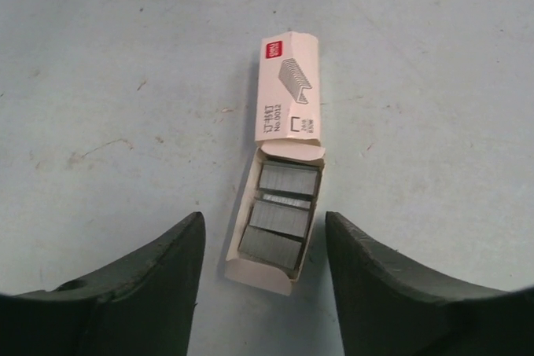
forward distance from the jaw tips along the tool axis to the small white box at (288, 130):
0.027 metres.
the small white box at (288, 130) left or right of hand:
Right.
